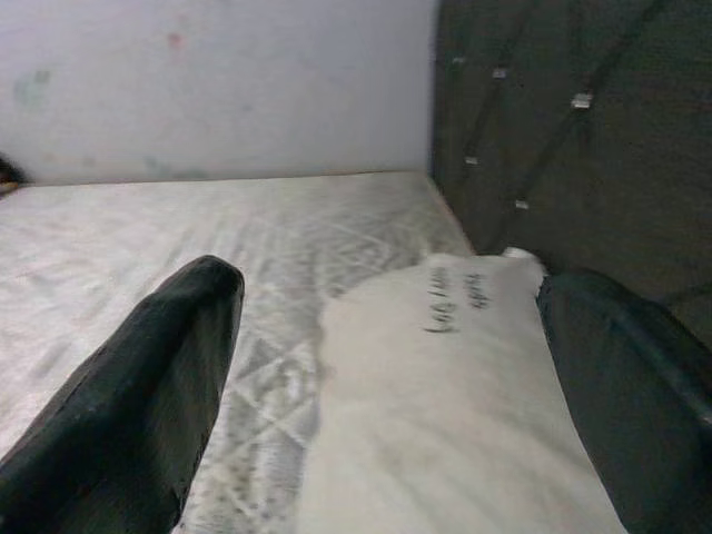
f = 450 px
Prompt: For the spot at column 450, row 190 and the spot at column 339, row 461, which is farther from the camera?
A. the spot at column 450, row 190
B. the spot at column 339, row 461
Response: A. the spot at column 450, row 190

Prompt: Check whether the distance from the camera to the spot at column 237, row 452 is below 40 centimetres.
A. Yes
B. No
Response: B. No

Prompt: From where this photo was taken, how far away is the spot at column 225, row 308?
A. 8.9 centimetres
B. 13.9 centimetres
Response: A. 8.9 centimetres

